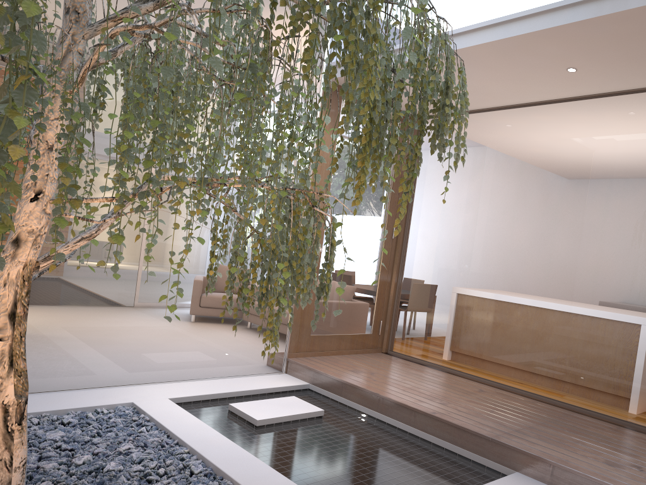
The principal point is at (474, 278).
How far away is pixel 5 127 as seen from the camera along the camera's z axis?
93cm

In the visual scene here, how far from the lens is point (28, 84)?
0.81 metres

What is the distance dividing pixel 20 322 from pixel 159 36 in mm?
856

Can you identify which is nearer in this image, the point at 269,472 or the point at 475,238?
the point at 269,472

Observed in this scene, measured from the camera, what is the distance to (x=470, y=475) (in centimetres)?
304

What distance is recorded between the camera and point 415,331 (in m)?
5.30

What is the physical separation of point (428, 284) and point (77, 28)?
3895mm

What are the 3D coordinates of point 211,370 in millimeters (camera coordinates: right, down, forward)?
(-2052, 728, 4203)

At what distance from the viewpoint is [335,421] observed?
3709 millimetres

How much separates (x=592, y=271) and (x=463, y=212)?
1.47m

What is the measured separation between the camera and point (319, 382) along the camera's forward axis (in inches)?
172

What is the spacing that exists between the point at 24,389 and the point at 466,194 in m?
3.87

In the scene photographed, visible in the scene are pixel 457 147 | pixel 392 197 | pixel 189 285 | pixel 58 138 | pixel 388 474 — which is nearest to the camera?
pixel 58 138

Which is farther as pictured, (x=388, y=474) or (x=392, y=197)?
(x=392, y=197)

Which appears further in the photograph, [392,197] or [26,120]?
[392,197]

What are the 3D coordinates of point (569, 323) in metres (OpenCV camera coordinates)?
(0.78, 0.36, 4.19)

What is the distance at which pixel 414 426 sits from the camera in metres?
3.62

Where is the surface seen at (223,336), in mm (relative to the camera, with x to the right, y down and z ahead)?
(-1984, 467, 4239)

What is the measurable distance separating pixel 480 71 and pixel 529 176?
99 cm

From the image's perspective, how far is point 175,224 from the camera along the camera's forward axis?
4.27 feet

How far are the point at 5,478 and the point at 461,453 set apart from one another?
231cm

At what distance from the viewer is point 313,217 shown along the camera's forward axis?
84.0 inches

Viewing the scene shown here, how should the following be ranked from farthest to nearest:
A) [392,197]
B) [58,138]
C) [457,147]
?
[392,197]
[457,147]
[58,138]
